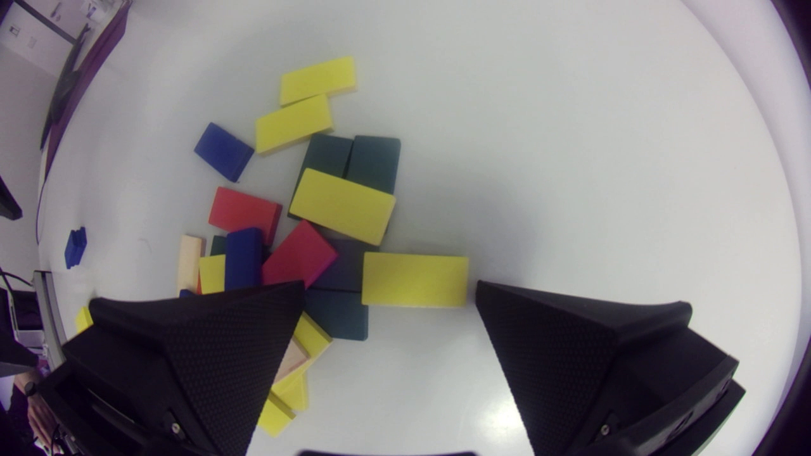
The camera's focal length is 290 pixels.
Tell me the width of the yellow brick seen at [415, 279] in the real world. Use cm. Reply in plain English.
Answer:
Measured across, the yellow brick seen at [415, 279] comes to 2 centimetres.
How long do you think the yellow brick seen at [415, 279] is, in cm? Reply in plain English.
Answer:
Taking its longest dimension, the yellow brick seen at [415, 279] measures about 4 centimetres.
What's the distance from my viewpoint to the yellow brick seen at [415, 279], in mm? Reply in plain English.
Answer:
Looking through the camera, the yellow brick seen at [415, 279] is about 112 millimetres away.
